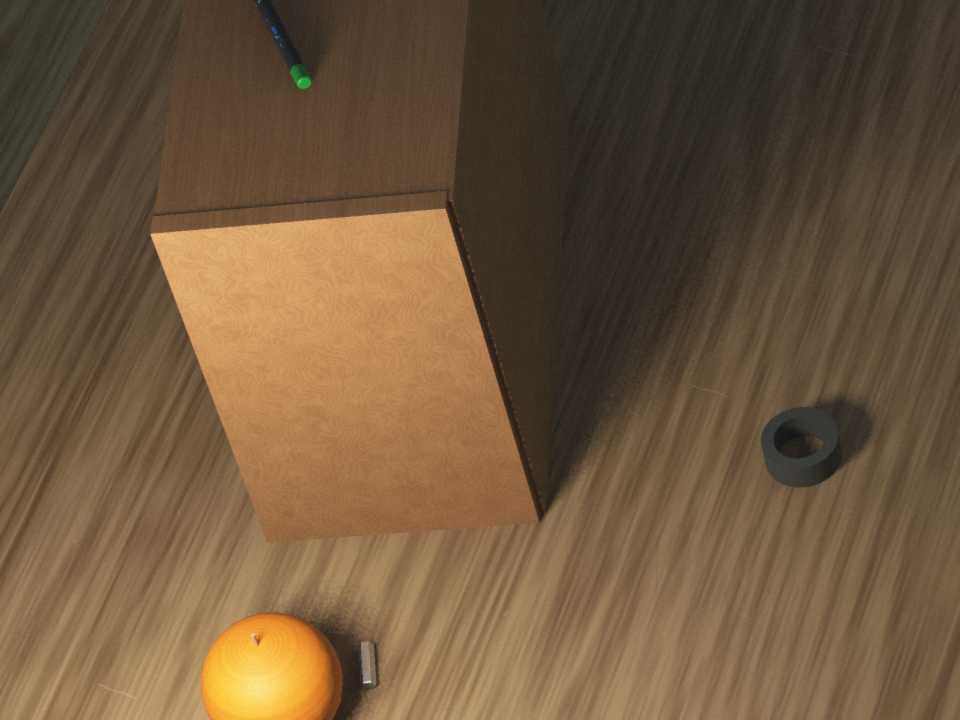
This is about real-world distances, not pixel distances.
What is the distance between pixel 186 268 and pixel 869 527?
44.6 centimetres

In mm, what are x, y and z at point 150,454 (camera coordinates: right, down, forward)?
(-209, 60, 2785)

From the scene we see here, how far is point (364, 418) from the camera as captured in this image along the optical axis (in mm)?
2621

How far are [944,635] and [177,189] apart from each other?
1.702 feet

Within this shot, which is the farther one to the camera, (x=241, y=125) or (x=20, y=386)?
(x=20, y=386)

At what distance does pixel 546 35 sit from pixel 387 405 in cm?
34.2

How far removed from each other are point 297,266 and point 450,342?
0.11 meters

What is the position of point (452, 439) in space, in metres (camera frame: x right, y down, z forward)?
(-0.016, 0.048, 2.631)

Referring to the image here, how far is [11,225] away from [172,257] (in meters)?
0.44

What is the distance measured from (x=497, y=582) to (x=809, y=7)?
0.49 meters

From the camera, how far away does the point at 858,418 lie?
2.69 m

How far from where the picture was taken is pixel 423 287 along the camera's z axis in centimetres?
252.4

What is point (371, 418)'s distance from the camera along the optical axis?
2.62m

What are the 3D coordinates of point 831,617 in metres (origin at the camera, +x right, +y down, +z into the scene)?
(0.208, 0.152, 2.603)

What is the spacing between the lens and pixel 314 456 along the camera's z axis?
2.65 meters

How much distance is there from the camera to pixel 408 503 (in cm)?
268.3

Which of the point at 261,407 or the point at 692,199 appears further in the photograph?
the point at 692,199

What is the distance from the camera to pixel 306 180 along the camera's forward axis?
2505 millimetres

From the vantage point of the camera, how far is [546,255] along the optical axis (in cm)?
277.1

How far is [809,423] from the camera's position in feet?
8.80
